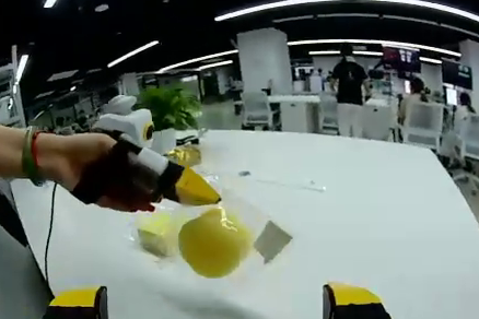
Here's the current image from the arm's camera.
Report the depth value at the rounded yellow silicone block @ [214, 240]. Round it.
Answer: The estimated depth of the rounded yellow silicone block @ [214, 240] from the camera is 24cm.
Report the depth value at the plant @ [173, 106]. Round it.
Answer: The estimated depth of the plant @ [173, 106] from the camera is 91cm.
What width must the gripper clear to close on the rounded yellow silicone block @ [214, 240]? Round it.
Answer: A gripper closing on the rounded yellow silicone block @ [214, 240] needs an opening of about 8cm.
